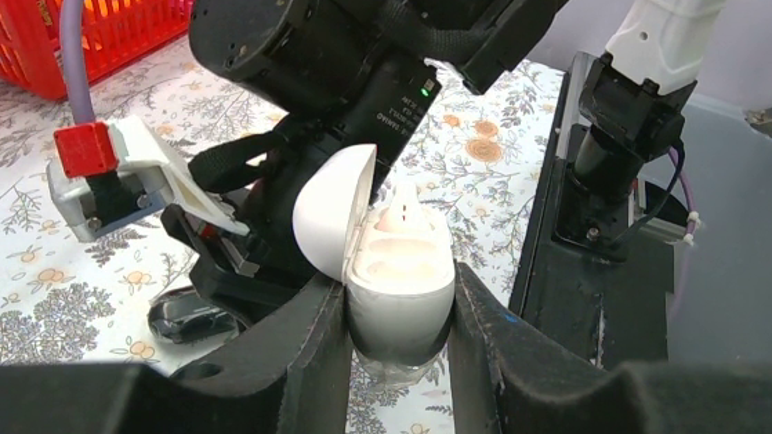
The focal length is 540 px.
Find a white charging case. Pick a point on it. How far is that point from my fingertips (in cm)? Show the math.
Where the fingertips would meet: pixel (401, 271), depth ≈ 14.9 cm
White charging case: pixel (397, 275), depth ≈ 11.2 cm
Ahead = object depth - fingertip depth = 11.2 - 14.9 = -3.7 cm
Right of the fingertips ≈ -0.1 cm
Down from the fingertips ≈ -0.4 cm
Distance = sqrt(ahead^2 + right^2 + down^2) = sqrt((-3.7)^2 + (-0.1)^2 + (-0.4)^2) = 3.7 cm
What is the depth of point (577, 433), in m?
0.045
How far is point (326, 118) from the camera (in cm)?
24.9
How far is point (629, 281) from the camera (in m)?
0.477
